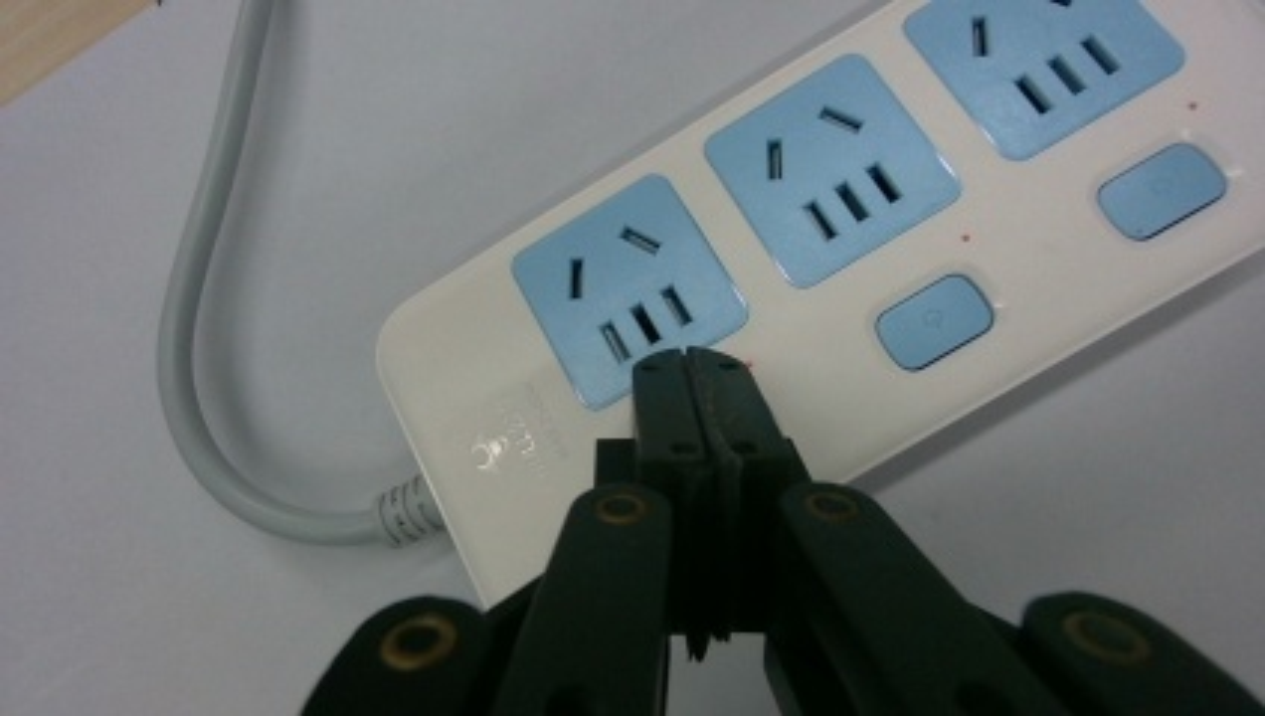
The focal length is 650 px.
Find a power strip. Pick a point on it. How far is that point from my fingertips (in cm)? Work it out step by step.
Where the fingertips would meet: at (687, 401), depth ≈ 11.4 cm
Power strip: at (977, 183), depth ≈ 11.0 cm
Ahead = object depth - fingertip depth = 11.0 - 11.4 = -0.4 cm
Right of the fingertips ≈ 4.9 cm
Down from the fingertips ≈ -3.7 cm
Distance = √(ahead² + right² + down²) = √((-0.4)² + 4.9² + (-3.7)²) = 6.2 cm
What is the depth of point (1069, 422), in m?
0.129
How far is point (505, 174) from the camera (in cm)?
16.2
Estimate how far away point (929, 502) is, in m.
0.131
